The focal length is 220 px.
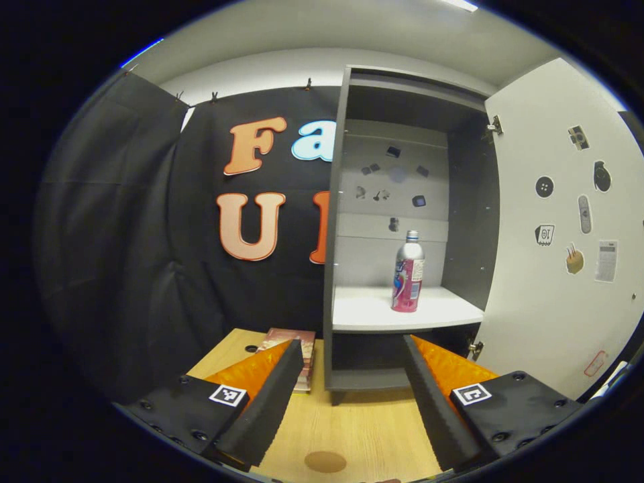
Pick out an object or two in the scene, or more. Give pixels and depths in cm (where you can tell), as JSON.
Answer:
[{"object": "wooden table", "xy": [372, 429]}, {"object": "round brown coaster", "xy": [325, 461]}, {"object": "open grey cabinet", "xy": [337, 221], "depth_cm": 38.6}, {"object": "white door", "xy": [567, 221]}]

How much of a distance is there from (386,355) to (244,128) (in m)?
1.203

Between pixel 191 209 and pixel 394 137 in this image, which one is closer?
pixel 394 137

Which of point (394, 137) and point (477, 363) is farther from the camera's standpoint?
point (394, 137)

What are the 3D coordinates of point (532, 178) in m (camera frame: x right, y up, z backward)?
(0.375, 0.138, -0.236)

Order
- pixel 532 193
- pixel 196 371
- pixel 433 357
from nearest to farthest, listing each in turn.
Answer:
pixel 433 357
pixel 532 193
pixel 196 371

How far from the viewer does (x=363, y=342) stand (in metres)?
0.618

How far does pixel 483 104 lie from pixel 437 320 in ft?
2.076

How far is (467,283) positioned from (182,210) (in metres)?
1.203

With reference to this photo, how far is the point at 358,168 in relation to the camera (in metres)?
0.657

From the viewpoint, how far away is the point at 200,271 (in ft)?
3.097

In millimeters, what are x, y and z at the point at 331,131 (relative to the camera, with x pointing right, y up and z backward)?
(24, 559, -864)

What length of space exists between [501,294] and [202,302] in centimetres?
120.2

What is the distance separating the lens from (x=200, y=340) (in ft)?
2.953

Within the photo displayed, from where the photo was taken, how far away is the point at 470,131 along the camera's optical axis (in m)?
0.445

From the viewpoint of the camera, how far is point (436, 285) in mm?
653

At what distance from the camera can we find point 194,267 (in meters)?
0.929

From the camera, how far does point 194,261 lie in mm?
931
